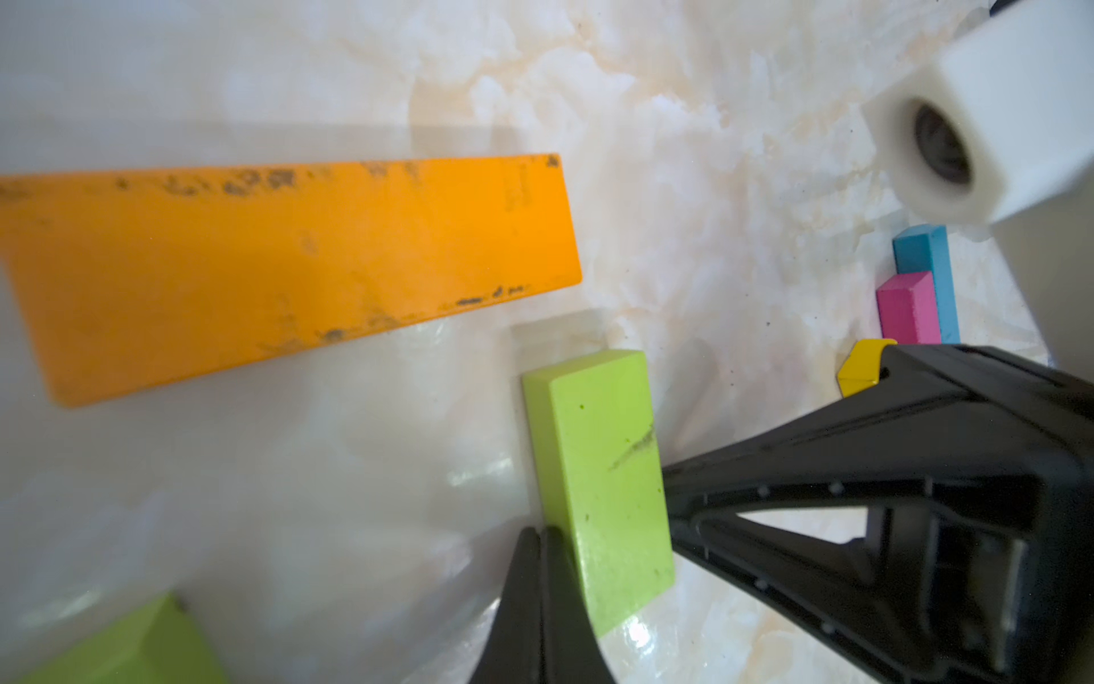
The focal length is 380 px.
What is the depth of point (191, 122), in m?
0.066
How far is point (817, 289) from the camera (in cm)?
17.2
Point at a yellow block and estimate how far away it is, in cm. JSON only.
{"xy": [860, 371], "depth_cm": 17.4}
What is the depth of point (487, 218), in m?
0.078
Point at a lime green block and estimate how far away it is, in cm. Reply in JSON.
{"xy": [587, 397], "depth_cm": 8.6}
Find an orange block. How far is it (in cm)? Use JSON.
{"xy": [176, 274], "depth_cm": 5.4}
